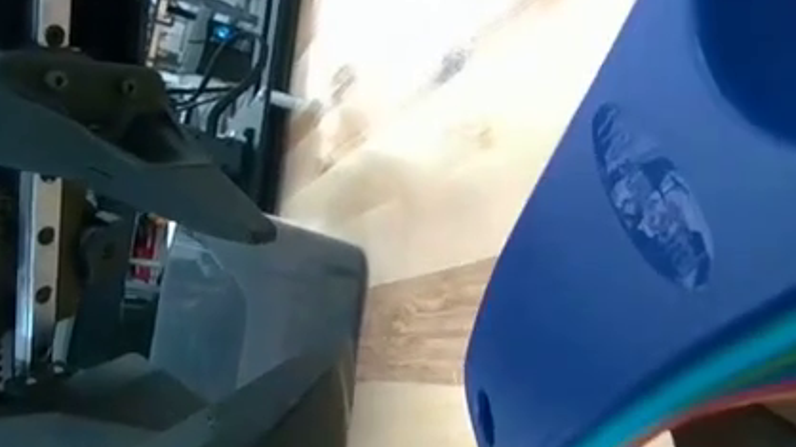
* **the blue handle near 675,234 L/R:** right
